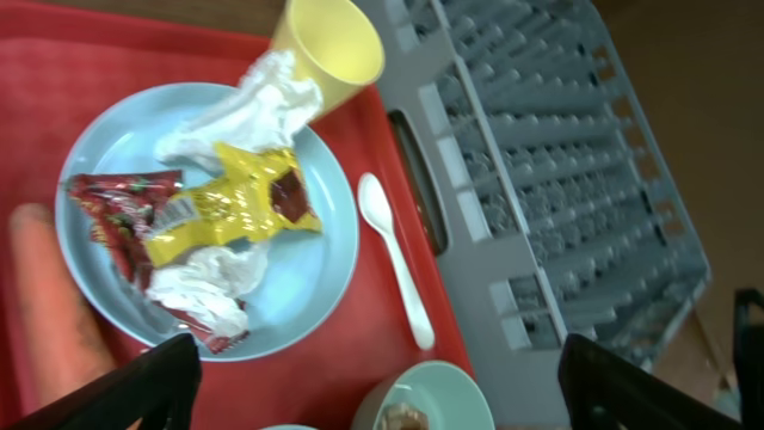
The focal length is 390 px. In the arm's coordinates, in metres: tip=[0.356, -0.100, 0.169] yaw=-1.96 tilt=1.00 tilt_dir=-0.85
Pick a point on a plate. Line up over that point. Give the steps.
Plate: at (295, 298)
Where the gripper would land: (215, 365)
Error right in the image ≈ 0.051 m
Error up in the image ≈ 0.047 m
Image right, in the arm's axes = (cos(yaw), sin(yaw)) = (cos(-1.96), sin(-1.96)) = (-0.379, -0.925)
Image up, in the arm's axes = (-sin(yaw), cos(yaw)) = (0.925, -0.379)
Move = error right × image right + error up × image up = 0.051 × (-0.379, -0.925) + 0.047 × (0.925, -0.379) = (0.024, -0.065) m
Goal = tip + move = (0.356, -0.100) + (0.024, -0.065) = (0.380, -0.165) m
Length of the move = √(0.024² + (-0.065)²) = 0.069 m
Lined up to begin with (within 0.02 m)? 0.069 ≥ 0.02, so no
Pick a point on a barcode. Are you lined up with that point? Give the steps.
Barcode: at (179, 213)
Where the gripper would land: (215, 365)
Error right in the image ≈ -0.036 m
Error up in the image ≈ 0.078 m
Image right, in the arm's axes = (cos(yaw), sin(yaw)) = (cos(-1.96), sin(-1.96)) = (-0.379, -0.925)
Image up, in the arm's axes = (-sin(yaw), cos(yaw)) = (0.925, -0.379)
Move = error right × image right + error up × image up = -0.036 × (-0.379, -0.925) + 0.078 × (0.925, -0.379) = (0.086, 0.004) m
Goal = tip + move = (0.356, -0.100) + (0.086, 0.004) = (0.442, -0.096) m
Length of the move = √(0.086² + 0.004²) = 0.086 m
Lined up (within 0.02 m)? 0.086 ≥ 0.02, so no
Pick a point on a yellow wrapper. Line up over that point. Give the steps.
Yellow wrapper: at (251, 203)
Where the gripper would land: (215, 365)
Error right in the image ≈ -0.010 m (as if seen from straight overhead; perspective puts the point's pixel right of the landing spot)
Error up in the image ≈ 0.076 m
Image right, in the arm's axes = (cos(yaw), sin(yaw)) = (cos(-1.96), sin(-1.96)) = (-0.379, -0.925)
Image up, in the arm's axes = (-sin(yaw), cos(yaw)) = (0.925, -0.379)
Move = error right × image right + error up × image up = -0.010 × (-0.379, -0.925) + 0.076 × (0.925, -0.379) = (0.074, -0.020) m
Goal = tip + move = (0.356, -0.100) + (0.074, -0.020) = (0.430, -0.120) m
Length of the move = √(0.074² + (-0.020)²) = 0.077 m
Lined up to begin with (within 0.02 m)? 0.077 ≥ 0.02, so no
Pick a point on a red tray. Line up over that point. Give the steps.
Red tray: at (84, 57)
Where the gripper would land: (215, 365)
Error right in the image ≈ -0.106 m
Error up in the image ≈ 0.179 m
Image right, in the arm's axes = (cos(yaw), sin(yaw)) = (cos(-1.96), sin(-1.96)) = (-0.379, -0.925)
Image up, in the arm's axes = (-sin(yaw), cos(yaw)) = (0.925, -0.379)
Move = error right × image right + error up × image up = -0.106 × (-0.379, -0.925) + 0.179 × (0.925, -0.379) = (0.206, 0.030) m
Goal = tip + move = (0.356, -0.100) + (0.206, 0.030) = (0.562, -0.070) m
Length of the move = √(0.206² + 0.030²) = 0.208 m
Lined up to begin with (within 0.02 m)? 0.208 ≥ 0.02, so no
